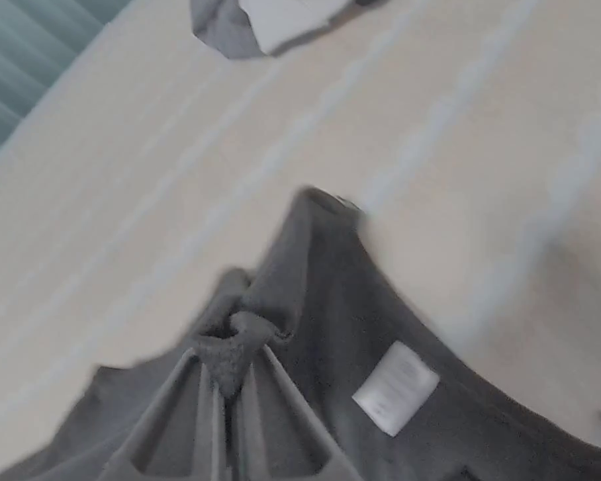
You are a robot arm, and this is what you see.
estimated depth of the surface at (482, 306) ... 14.1 centimeters
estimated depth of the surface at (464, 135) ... 17.1 centimeters
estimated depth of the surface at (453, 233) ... 15.8 centimeters
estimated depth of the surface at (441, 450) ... 11.8 centimeters
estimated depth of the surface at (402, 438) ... 12.4 centimeters
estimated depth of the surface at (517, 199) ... 14.9 centimeters
